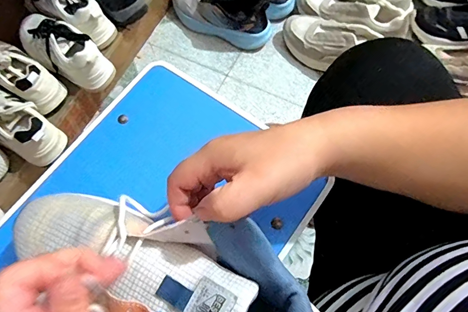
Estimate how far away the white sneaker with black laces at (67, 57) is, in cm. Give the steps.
Edge pixels: (21, 21), (112, 78)
Actual size ≈ 23.4 cm
Size in pixels = √((112 − 21)² + (78 − 21)²) = 107 px
Focal length ≈ 360 px
Distance from the camera = focal length × actual size ÷ size in pixels = 360 × 23.4 ÷ 107 = 78.7 cm
